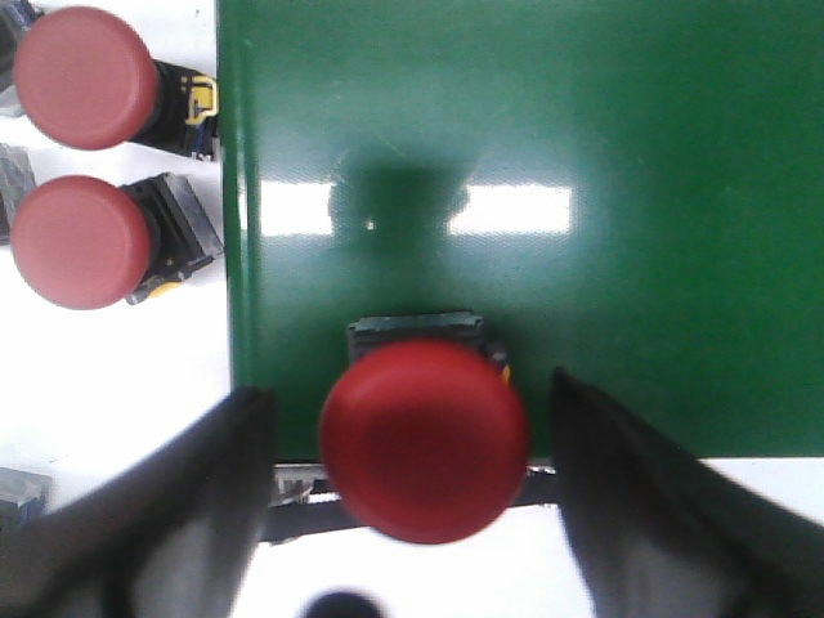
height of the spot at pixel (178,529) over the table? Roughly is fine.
18 cm
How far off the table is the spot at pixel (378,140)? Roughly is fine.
7 cm
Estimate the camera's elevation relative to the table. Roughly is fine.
25 cm
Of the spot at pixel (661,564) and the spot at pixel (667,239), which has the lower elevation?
The spot at pixel (667,239)
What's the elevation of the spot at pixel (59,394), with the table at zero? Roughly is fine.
0 cm
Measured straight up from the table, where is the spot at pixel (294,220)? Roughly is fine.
7 cm
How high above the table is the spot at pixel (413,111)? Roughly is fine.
7 cm
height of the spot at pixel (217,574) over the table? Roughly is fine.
17 cm
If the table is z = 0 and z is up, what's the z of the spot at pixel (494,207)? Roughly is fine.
7 cm
